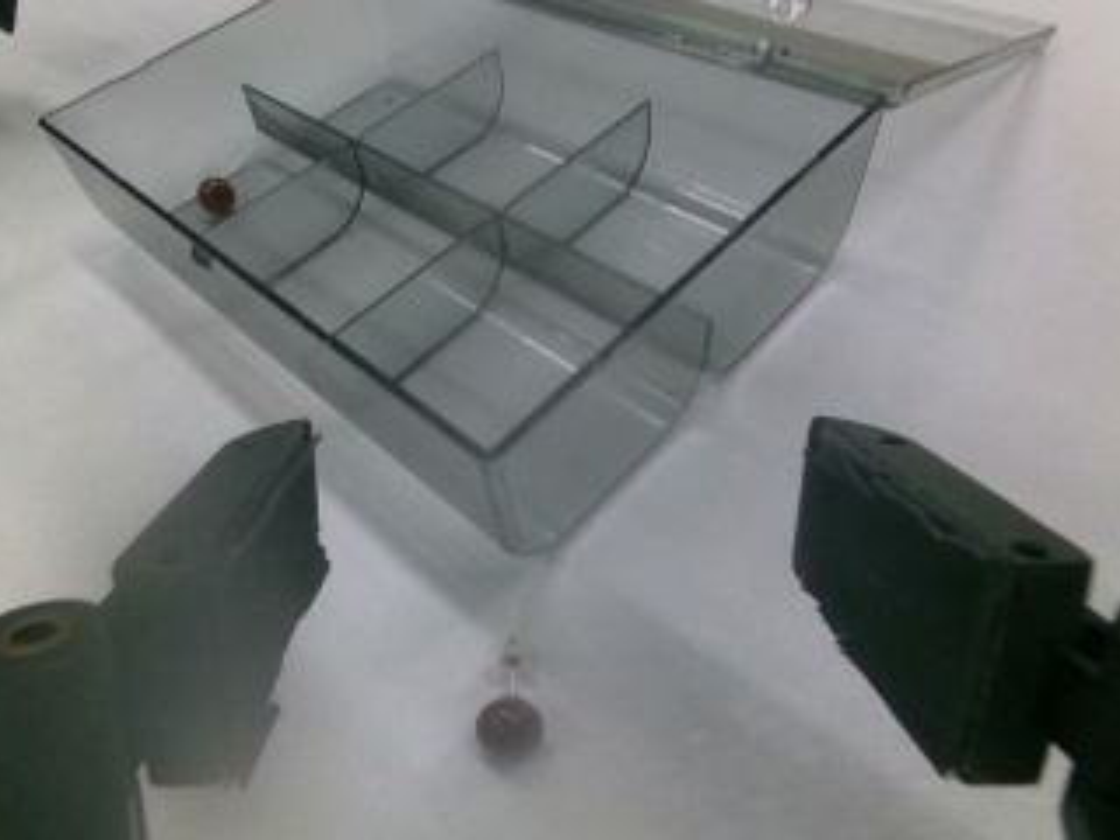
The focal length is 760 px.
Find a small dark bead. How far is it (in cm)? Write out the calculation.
Position in the image: (509, 726)
Endpoints: (477, 724), (540, 724)
Span in pixels = 540 - 477 = 63 px
Physical span ≈ 1.1 cm
Distance from the camera = focal length * physical span / span in pixels = 760 * 1.1 / 63 = 13.3 cm
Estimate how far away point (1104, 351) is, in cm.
16.5
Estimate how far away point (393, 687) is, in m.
0.14
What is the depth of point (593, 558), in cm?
15.3
